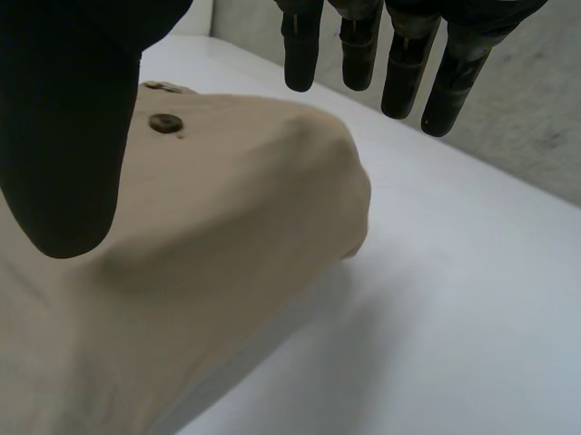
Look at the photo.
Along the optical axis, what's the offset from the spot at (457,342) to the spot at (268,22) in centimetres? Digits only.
55.0
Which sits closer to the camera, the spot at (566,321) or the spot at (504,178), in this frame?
spot at (566,321)
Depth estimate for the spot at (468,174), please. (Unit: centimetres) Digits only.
52.4
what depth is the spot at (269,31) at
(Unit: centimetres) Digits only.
79.7
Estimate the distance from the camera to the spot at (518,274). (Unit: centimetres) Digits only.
33.1
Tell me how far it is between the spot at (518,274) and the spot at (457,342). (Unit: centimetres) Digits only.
13.9
